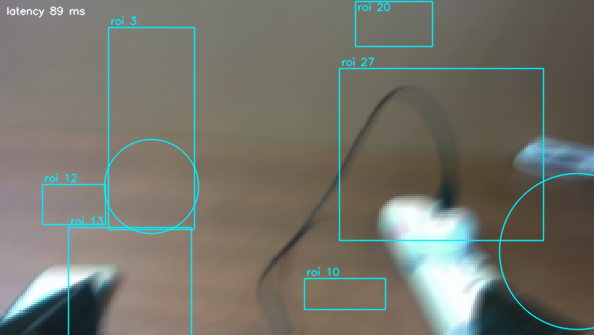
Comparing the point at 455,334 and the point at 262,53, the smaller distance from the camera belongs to the point at 455,334.
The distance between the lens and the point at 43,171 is 542mm.
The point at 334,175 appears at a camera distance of 562mm.
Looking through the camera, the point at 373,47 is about 565mm away.
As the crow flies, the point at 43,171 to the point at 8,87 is 208mm.
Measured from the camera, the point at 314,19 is 553mm away.
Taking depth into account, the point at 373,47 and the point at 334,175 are 196mm apart.
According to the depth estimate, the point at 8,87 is 634mm from the camera.
